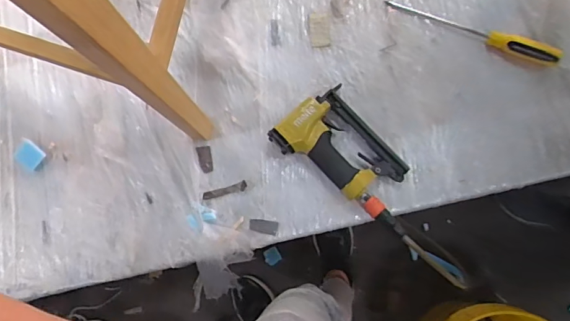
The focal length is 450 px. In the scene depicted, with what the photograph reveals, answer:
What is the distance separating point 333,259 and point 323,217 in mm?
548

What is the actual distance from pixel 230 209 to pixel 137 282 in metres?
0.721

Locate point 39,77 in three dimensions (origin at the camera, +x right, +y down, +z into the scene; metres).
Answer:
(-0.424, -0.144, 0.769)

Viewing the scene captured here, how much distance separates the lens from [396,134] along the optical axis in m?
0.722

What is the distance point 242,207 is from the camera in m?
0.722

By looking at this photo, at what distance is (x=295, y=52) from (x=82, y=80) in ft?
1.184

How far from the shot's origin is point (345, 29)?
0.763 metres

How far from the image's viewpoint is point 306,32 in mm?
763

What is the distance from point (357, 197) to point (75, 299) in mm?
1001

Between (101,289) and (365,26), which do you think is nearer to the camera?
(365,26)

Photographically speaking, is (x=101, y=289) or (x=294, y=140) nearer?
(x=294, y=140)

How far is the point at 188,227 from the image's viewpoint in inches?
28.08

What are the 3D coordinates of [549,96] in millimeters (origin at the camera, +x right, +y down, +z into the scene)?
(438, -106, 737)

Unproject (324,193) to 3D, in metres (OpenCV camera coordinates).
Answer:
(0.064, 0.053, 0.709)

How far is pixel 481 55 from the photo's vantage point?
2.397ft

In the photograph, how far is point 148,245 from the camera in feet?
2.362

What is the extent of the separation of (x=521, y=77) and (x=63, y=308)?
128.1 cm

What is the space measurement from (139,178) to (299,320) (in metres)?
0.343

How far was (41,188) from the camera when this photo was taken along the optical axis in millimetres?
742

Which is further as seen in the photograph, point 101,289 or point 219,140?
point 101,289

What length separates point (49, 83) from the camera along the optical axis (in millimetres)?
765
